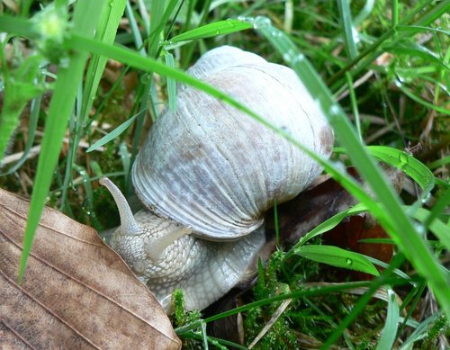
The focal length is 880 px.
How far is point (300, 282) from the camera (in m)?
0.187
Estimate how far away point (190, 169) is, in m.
0.182
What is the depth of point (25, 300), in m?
0.156
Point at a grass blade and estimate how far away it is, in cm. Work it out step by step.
Location: (337, 257)
Edge pixels: (296, 248), (377, 270)
Size in pixels = sqrt((377 - 296)^2 + (270 - 248)^2) = 84 px
Real size ≈ 1.6 cm
Depth = focal length * real size / size in pixels = 880 * 1.6 / 84 = 16.8 cm
